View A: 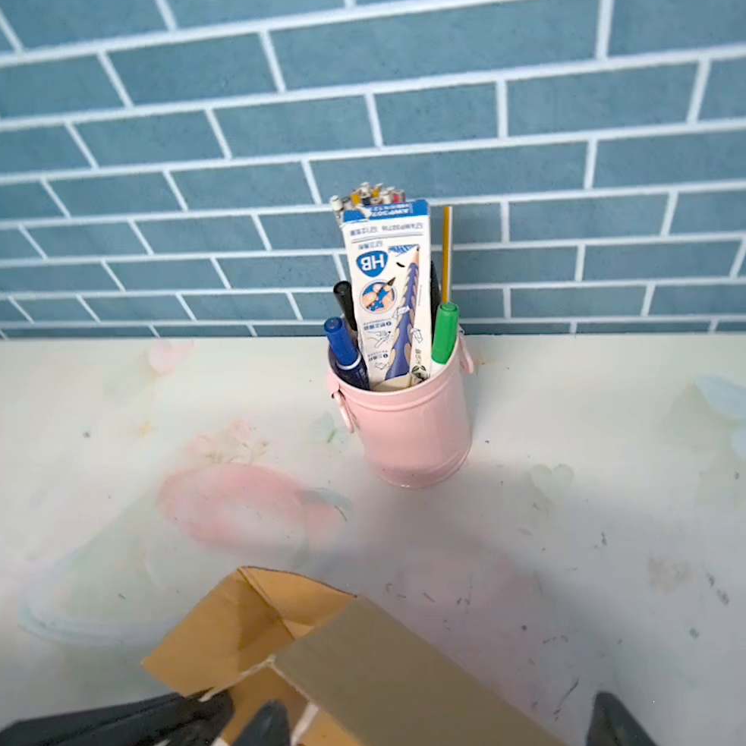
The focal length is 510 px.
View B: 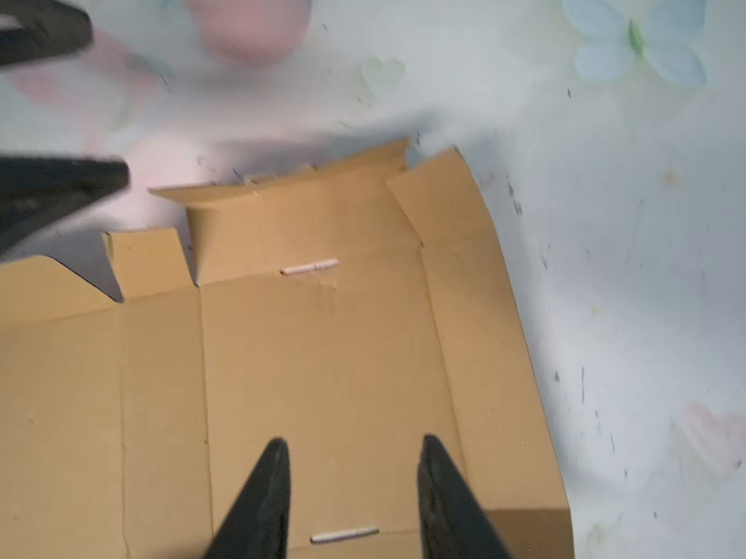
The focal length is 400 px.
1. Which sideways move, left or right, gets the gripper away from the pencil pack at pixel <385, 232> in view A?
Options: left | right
right
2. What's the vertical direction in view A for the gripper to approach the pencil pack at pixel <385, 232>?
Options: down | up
up
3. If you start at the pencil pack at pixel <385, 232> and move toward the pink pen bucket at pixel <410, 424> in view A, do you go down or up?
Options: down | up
down
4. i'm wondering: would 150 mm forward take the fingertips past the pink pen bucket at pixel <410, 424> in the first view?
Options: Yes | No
No
